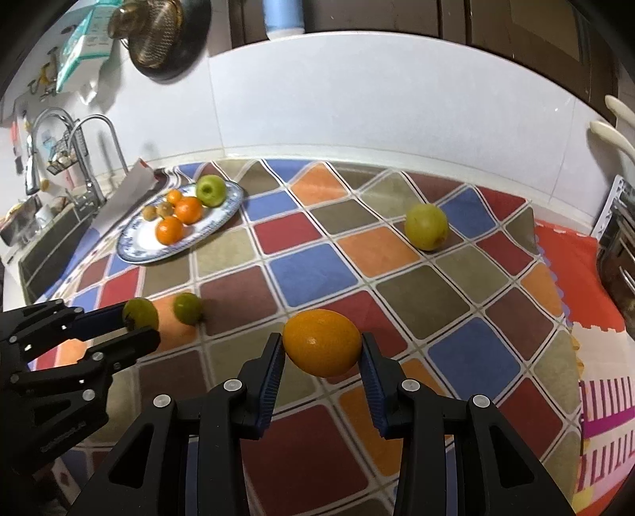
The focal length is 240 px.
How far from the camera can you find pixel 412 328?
0.607 ft

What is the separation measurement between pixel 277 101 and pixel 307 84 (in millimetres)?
57

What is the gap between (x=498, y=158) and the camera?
26.1 centimetres

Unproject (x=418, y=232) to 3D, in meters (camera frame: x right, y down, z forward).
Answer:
(0.099, -0.041, 0.233)

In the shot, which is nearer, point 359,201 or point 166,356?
point 166,356

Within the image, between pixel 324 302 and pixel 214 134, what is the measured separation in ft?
1.266

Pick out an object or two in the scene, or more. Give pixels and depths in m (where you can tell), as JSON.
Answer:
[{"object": "steel tap", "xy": [80, 153]}, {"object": "orange", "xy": [322, 343], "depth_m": 0.100}, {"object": "round yellow-green fruit", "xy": [427, 226], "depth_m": 0.225}]

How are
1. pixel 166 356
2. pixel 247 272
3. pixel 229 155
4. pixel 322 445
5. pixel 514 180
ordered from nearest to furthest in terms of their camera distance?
pixel 322 445, pixel 166 356, pixel 247 272, pixel 514 180, pixel 229 155

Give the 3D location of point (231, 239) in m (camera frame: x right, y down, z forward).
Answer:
(-0.108, -0.041, 0.281)

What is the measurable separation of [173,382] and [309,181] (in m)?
0.314

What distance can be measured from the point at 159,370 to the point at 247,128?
1.254 ft

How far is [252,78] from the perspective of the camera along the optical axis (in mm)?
283

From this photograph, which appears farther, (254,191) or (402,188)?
(254,191)

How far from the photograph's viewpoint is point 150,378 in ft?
0.511

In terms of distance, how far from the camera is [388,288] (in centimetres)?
21.6

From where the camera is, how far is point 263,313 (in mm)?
203

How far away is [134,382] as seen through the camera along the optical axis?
5.90 inches

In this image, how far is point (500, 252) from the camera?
0.801ft
